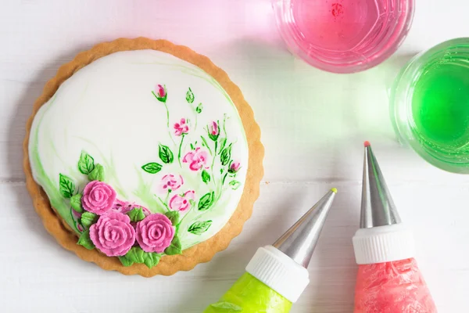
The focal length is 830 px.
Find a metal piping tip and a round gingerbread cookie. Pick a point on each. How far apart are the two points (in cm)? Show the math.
Metal piping tip: pixel (375, 196), depth ≈ 33.1 cm
Round gingerbread cookie: pixel (143, 157), depth ≈ 32.1 cm
Offset across the image ≈ 9.3 cm
Depth offset = 33.1 − 32.1 = 1.0 cm
Distance = √(offset across the image² + depth offset²) = √(9.3² + 1.0²) = 9.4 cm
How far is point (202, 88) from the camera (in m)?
0.330
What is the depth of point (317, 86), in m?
0.350
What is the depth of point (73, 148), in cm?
31.8
